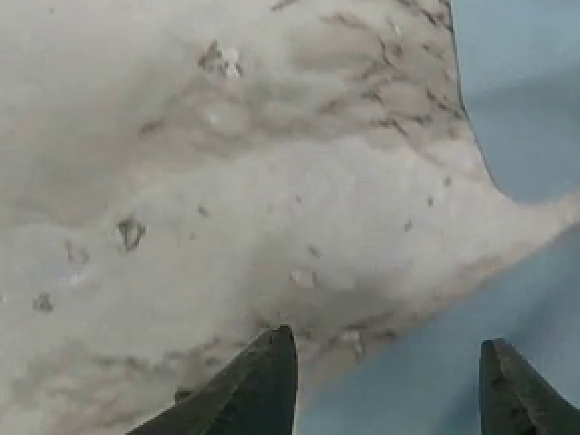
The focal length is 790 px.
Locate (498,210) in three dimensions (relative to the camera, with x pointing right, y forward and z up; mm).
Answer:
(51, 187, 2)

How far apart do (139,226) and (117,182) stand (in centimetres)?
1.1

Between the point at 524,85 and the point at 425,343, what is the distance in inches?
2.58

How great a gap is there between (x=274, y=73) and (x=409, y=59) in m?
0.03

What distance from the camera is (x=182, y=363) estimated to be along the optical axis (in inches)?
7.57

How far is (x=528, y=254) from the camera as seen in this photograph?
18.8 centimetres

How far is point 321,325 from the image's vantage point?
19.1 cm

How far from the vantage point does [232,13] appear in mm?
187

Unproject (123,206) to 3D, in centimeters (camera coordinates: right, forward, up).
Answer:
(-3.7, 19.0, 0.2)

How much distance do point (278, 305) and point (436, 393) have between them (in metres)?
0.04

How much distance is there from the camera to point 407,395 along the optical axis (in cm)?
18.7

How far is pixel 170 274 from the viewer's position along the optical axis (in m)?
0.19

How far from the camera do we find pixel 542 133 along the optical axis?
0.600ft

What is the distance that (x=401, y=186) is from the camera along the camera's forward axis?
188mm

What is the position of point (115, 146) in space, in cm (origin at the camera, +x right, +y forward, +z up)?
(-3.9, 19.0, 1.6)

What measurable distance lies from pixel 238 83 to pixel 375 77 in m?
0.03

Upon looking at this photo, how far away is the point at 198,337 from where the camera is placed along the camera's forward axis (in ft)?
0.63
